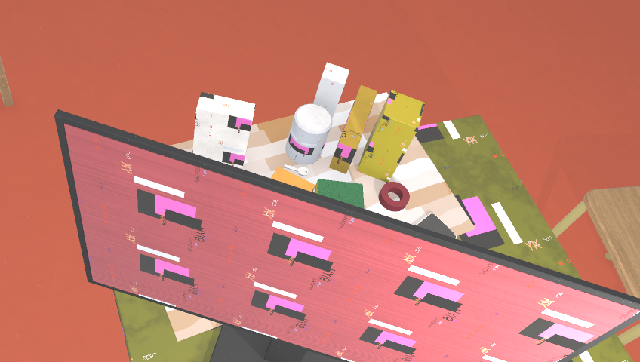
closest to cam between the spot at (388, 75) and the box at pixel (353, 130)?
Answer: the box at pixel (353, 130)
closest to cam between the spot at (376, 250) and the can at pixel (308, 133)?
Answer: the spot at (376, 250)
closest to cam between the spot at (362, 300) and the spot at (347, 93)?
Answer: the spot at (362, 300)
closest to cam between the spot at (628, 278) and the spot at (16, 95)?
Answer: the spot at (628, 278)
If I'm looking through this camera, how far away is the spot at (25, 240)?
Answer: ~6.1 ft
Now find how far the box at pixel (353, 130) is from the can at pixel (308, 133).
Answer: ~0.3 ft
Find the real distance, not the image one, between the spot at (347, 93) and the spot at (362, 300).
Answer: ~5.9 ft
